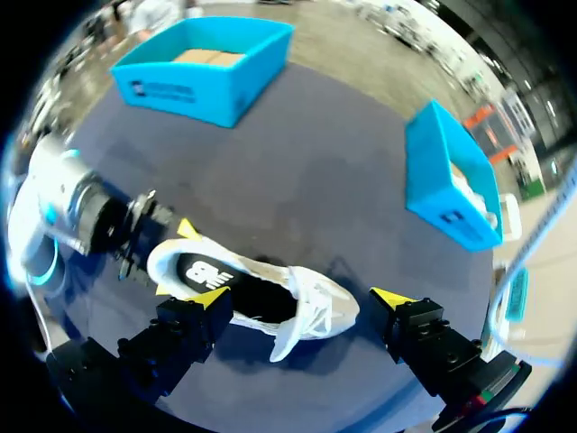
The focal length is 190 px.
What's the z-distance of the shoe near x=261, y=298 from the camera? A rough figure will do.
about 25 cm
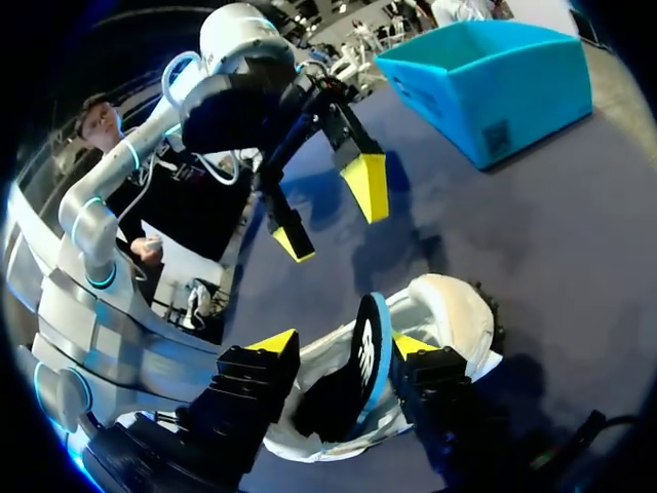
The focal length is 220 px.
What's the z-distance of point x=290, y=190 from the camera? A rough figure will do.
about 60 cm
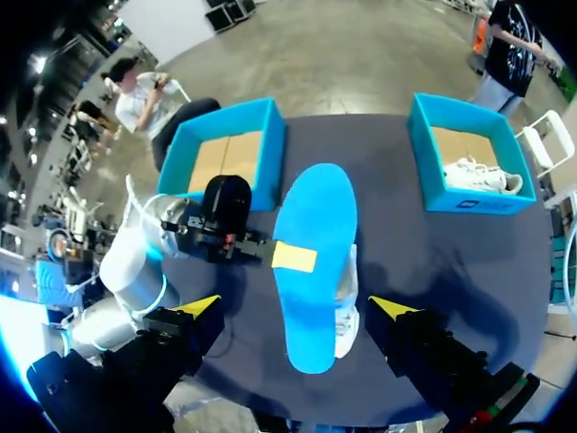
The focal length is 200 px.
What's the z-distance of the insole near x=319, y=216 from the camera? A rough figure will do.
about 21 cm
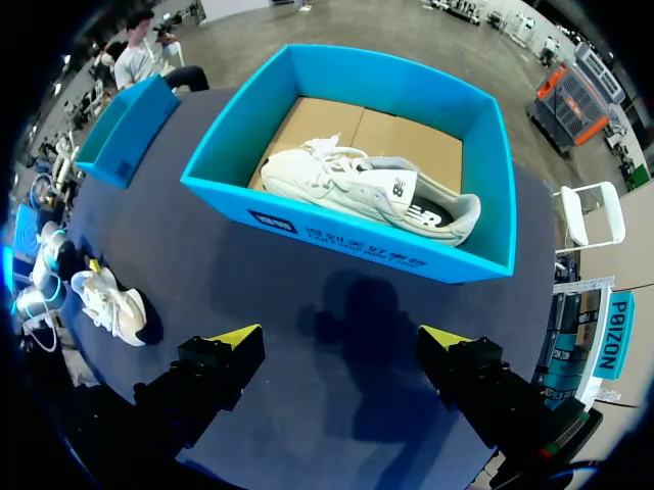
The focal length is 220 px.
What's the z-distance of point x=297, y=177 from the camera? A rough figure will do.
about 25 cm
